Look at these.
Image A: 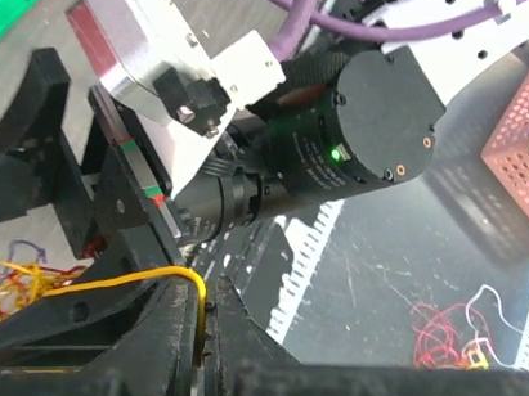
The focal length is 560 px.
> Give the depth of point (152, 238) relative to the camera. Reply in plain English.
The scene depth at point (152, 238) is 7.8 inches.
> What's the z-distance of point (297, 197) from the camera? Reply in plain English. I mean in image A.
In camera coordinates, point (297, 197) has a depth of 10.4 inches.
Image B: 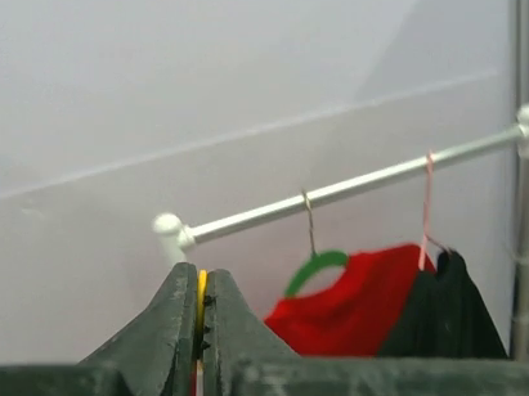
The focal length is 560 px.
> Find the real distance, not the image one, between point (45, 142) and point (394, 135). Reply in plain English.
A straight line from point (45, 142) to point (394, 135) would be 21.6 inches long.
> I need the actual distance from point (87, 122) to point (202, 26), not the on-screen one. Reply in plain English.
Taking depth into account, point (87, 122) and point (202, 26) are 8.0 inches apart.
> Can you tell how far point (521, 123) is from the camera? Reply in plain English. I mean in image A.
The range from the camera to point (521, 123) is 29.7 inches.
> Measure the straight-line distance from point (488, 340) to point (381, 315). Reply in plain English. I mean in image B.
Going straight from point (488, 340) to point (381, 315) covers 10.8 inches.
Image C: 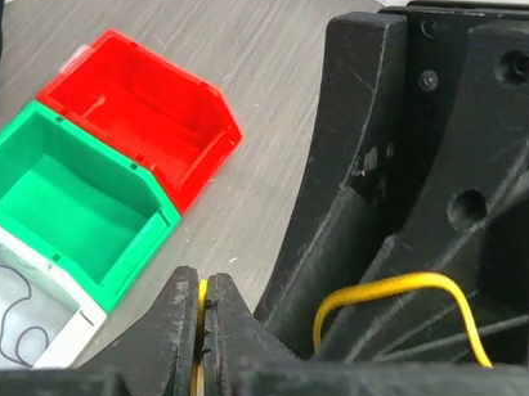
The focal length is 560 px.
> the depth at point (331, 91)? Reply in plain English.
Along the camera's viewing axis, point (331, 91) is 6.4 inches out.
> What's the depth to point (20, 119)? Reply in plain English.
Point (20, 119) lies at roughly 20.0 inches from the camera.
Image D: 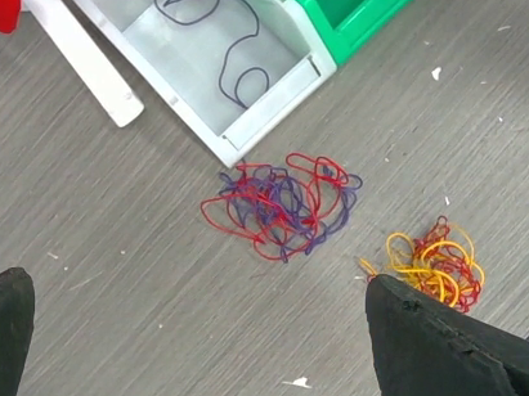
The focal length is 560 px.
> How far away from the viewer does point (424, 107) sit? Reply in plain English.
From the lens, point (424, 107) is about 18.9 inches away.
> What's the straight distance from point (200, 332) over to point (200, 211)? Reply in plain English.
The vector from point (200, 332) to point (200, 211) has a length of 4.1 inches.
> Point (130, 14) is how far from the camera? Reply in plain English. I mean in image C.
Looking through the camera, point (130, 14) is about 27.5 inches away.
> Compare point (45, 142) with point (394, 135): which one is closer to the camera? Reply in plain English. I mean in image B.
The nearer to the camera, of point (45, 142) and point (394, 135), is point (45, 142).
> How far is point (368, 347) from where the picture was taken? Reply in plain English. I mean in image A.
The depth of point (368, 347) is 25.1 inches.
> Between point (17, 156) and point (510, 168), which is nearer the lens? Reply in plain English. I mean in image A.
Point (510, 168) and point (17, 156) differ in depth, and the closer of them is point (17, 156).
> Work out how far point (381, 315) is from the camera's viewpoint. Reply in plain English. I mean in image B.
Point (381, 315) is at a depth of 28.4 inches.
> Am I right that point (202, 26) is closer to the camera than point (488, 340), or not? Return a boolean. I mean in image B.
True
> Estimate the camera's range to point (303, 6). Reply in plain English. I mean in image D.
Point (303, 6) sits 16.3 inches from the camera.
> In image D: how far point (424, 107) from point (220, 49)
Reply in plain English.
Measured point to point, point (424, 107) and point (220, 49) are 7.1 inches apart.
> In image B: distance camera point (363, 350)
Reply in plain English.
Relative to the camera, point (363, 350) sits at a depth of 28.0 inches.
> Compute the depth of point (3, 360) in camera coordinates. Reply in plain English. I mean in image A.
Measured from the camera, point (3, 360) is 9.1 inches away.
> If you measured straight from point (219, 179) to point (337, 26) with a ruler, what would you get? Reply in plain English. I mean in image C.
The distance separating point (219, 179) and point (337, 26) is roughly 18.2 inches.
